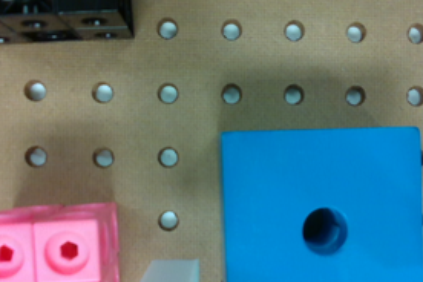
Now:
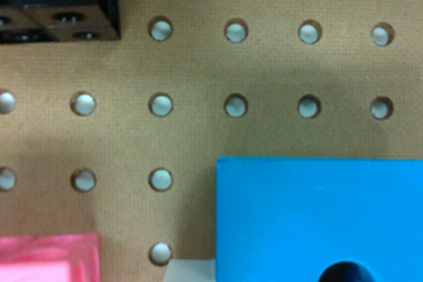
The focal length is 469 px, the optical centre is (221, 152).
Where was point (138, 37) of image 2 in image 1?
[149, 36]
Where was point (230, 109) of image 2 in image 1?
[227, 97]
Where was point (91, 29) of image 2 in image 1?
[110, 30]
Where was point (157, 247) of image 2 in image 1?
[165, 215]
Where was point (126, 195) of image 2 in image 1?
[139, 170]
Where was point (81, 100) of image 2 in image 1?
[101, 89]
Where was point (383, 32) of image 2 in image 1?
[357, 31]
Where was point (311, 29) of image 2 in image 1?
[295, 29]
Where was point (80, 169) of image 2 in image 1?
[100, 148]
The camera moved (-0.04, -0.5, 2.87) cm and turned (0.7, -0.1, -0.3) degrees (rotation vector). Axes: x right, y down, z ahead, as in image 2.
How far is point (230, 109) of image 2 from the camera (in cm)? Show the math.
In image 1: (227, 97)
Lens distortion: small
With the camera's turn undone = (227, 97) rotated by (-0.7, 0.1, 0.3) degrees = (228, 103)
Parallax in y = 103 − 109 = -6 px, too small to triangulate
Estimated depth ≈ 16.2 cm
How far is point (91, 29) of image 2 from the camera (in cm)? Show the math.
In image 1: (110, 30)
Lens distortion: small
With the camera's turn undone = (110, 30) rotated by (-0.7, 0.1, 0.3) degrees = (112, 36)
Parallax in x = 112 − 91 = 21 px
Pixels from centre = 112 − 221 = -109 px
Depth = (focal length × move right − pixels from centre × move ahead) ÷ parallax = (469 × (-0.04) − (-109) × 2.87) ÷ 21 = (-18.76 − (-312.83)) ÷ 21 = 294.07 ÷ 21 = 14.0 cm
